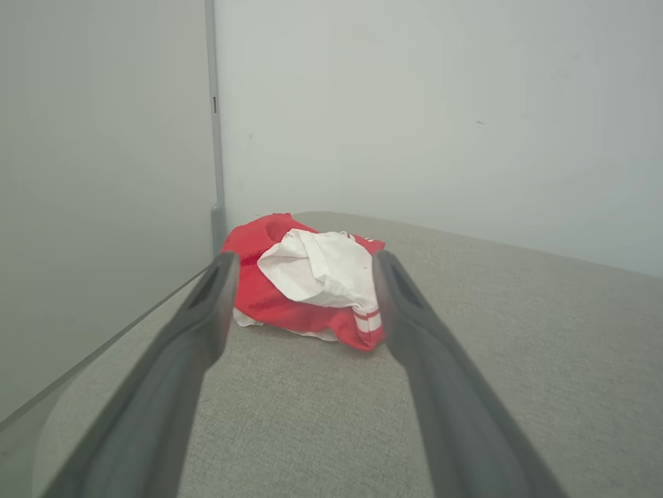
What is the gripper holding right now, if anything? Nothing that can be seen
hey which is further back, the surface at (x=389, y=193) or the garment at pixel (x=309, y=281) The surface at (x=389, y=193)
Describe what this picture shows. Two gray gripper fingers point toward a crumpled red and white piece of fabric lying on a gray surface, with pale walls behind it.
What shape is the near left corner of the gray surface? Rounded
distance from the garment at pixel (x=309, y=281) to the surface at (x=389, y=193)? 0.498 meters
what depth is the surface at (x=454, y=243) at 0.503 meters
